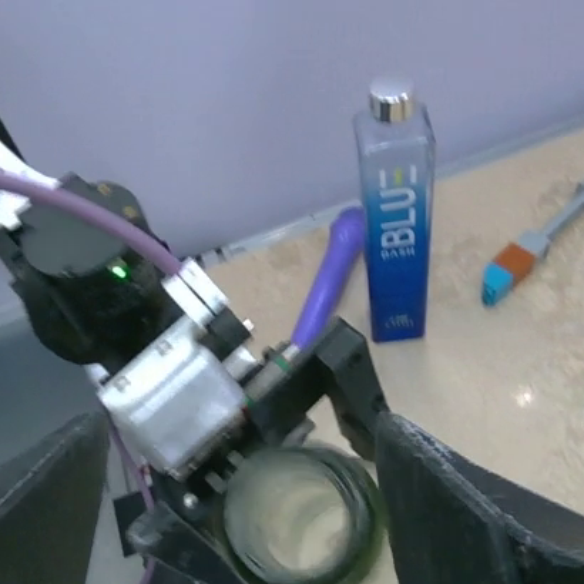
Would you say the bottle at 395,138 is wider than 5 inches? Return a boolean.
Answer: False
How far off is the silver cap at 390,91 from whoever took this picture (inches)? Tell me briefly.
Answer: 18.4 inches, roughly.
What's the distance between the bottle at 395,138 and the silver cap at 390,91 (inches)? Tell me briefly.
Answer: roughly 1.4 inches
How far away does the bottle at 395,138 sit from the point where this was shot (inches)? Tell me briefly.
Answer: Maybe 19.0 inches.
